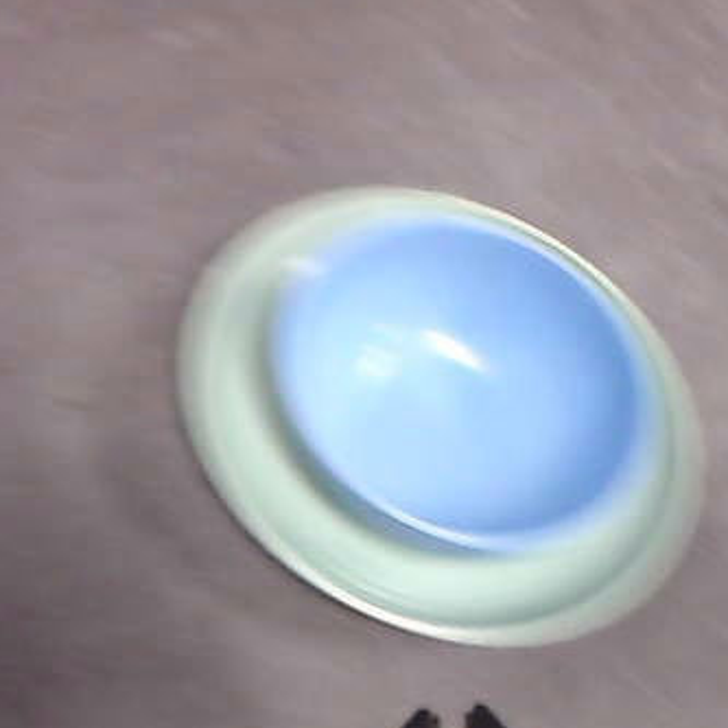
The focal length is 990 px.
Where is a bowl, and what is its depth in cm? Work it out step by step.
Position in the image: (460, 377)
Edge pixels: (275, 315), (644, 445)
Size in pixels = sqrt((644 - 275)**2 + (445 - 315)**2) = 391 px
Real size ~ 15.0 cm
Distance from the camera = focal length * real size / size in pixels = 990 * 15.0 / 391 = 38.0 cm
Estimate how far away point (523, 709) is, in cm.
36.4
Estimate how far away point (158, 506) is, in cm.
36.3
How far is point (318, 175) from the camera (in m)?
0.46
